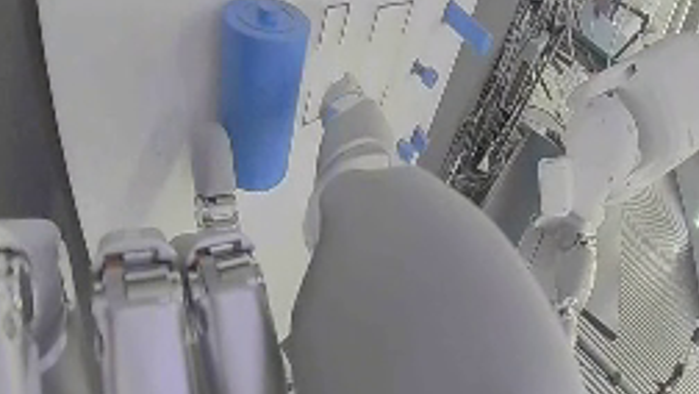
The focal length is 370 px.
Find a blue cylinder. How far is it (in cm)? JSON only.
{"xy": [264, 43], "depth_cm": 12.0}
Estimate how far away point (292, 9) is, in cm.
13.3
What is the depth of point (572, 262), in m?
0.338
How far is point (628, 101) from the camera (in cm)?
31.0
